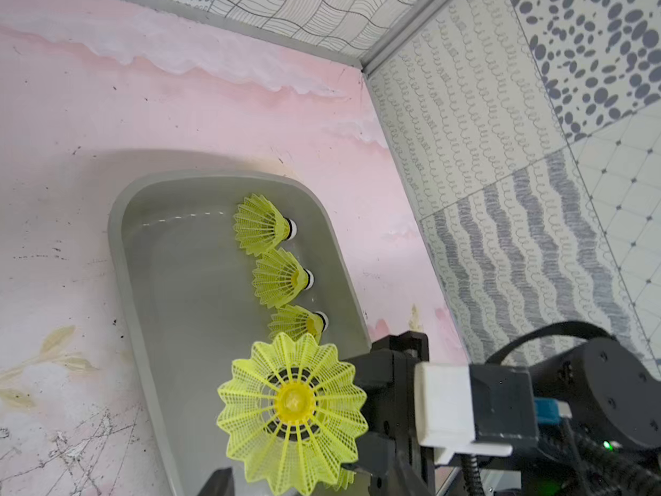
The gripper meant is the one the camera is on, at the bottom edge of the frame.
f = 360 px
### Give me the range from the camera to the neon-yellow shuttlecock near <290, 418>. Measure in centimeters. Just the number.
16.4

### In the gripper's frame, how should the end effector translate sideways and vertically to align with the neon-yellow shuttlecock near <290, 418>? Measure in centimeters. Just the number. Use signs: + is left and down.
(1.0, 3.6)

